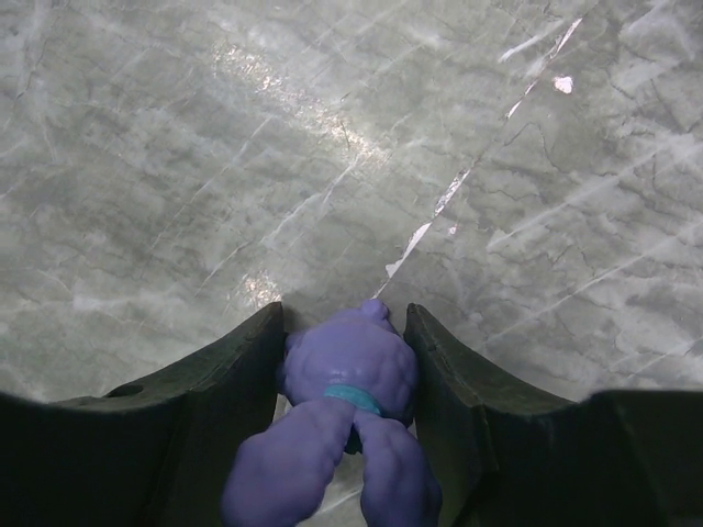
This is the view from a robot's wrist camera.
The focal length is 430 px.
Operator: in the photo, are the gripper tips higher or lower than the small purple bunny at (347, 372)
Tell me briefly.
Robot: In the photo, the gripper tips appear higher than the small purple bunny at (347, 372).
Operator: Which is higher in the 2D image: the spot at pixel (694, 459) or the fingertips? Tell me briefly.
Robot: In the 2D image, the fingertips appear higher than the spot at pixel (694, 459).
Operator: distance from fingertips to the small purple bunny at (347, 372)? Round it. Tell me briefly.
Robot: The distance from the fingertips to the small purple bunny at (347, 372) is 5 centimeters.
